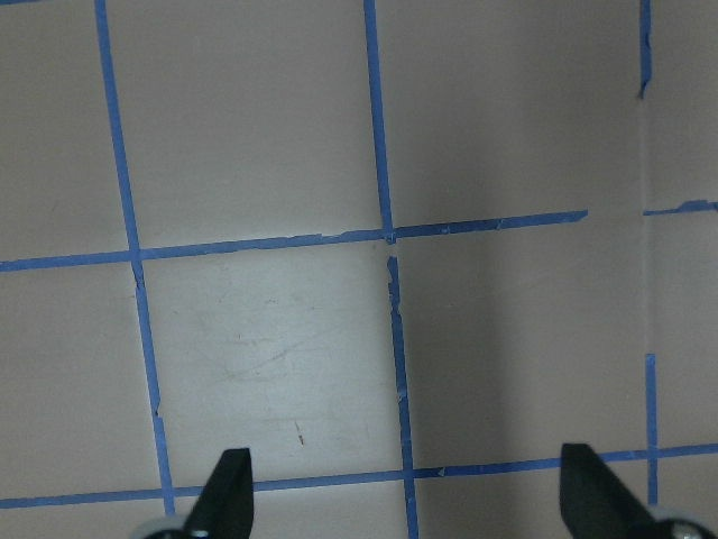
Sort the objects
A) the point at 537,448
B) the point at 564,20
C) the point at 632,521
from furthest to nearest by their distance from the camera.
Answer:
the point at 537,448, the point at 564,20, the point at 632,521

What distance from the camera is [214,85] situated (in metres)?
0.474

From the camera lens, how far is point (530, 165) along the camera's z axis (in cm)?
48.3

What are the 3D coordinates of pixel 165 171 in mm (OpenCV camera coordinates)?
(-188, -90, 486)

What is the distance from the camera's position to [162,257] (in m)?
0.497

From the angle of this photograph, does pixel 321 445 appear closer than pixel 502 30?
No

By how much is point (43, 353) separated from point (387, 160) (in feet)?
1.252

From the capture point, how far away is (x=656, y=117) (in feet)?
1.560

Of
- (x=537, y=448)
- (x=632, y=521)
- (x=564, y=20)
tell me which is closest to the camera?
(x=632, y=521)

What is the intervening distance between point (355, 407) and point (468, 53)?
34.6cm

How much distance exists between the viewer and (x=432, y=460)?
520 mm

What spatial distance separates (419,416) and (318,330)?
13.0cm

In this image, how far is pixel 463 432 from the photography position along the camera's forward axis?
516mm

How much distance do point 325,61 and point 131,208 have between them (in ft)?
0.740

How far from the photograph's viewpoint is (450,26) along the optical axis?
1.525 ft

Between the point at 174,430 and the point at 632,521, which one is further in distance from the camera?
the point at 174,430

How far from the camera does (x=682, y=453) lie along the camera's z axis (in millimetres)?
516

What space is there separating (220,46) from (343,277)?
0.775 ft

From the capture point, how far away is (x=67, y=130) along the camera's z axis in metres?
0.481

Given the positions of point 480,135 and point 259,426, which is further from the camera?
point 259,426

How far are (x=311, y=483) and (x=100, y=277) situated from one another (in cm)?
28.7

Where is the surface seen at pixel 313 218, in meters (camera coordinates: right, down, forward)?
(-0.051, -0.047, 0.491)

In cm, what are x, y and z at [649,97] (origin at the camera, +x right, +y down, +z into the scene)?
(25.4, -15.5, 47.3)
